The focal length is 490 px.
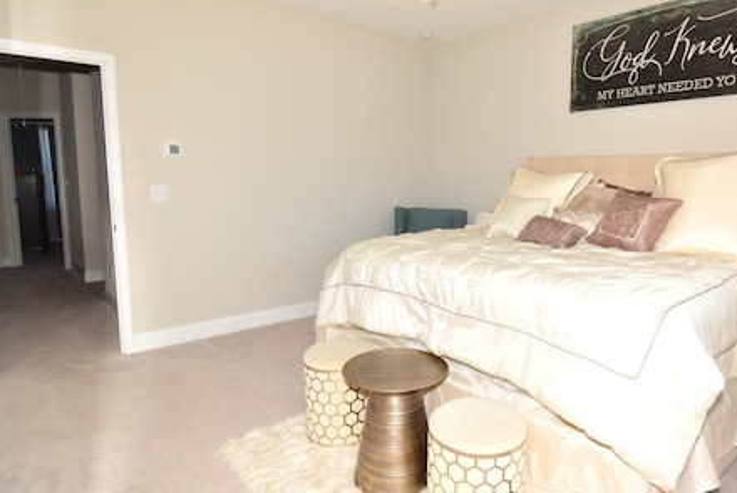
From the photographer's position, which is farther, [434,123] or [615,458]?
[434,123]

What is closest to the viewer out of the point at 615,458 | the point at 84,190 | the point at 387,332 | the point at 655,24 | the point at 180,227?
the point at 615,458

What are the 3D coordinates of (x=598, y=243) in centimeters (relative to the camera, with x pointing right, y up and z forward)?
(134, 2, 269)

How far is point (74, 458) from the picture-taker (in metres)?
2.43

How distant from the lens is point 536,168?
4.00m

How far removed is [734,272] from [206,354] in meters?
3.34

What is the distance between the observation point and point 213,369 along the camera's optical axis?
344cm

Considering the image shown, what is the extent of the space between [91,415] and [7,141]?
597 centimetres

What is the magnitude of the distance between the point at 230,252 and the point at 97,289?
255 centimetres

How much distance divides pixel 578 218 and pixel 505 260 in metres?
1.04

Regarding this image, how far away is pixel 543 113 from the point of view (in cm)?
403

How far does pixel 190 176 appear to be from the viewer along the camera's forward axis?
3.94 metres

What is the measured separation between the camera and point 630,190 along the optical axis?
3.23 meters

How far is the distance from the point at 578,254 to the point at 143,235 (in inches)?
120

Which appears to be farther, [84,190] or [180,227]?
[84,190]

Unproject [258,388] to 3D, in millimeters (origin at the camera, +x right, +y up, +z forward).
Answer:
(-649, -860, 3109)

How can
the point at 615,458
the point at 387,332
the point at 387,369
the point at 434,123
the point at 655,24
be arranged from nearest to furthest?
the point at 615,458
the point at 387,369
the point at 387,332
the point at 655,24
the point at 434,123

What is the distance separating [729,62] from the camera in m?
2.86

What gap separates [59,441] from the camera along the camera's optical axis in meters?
2.59

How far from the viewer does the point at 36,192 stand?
865 centimetres

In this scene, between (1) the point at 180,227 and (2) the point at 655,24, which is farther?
(1) the point at 180,227

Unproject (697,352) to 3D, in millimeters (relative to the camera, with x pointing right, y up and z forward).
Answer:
(1030, -333, 1419)

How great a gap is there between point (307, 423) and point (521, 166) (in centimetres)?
275
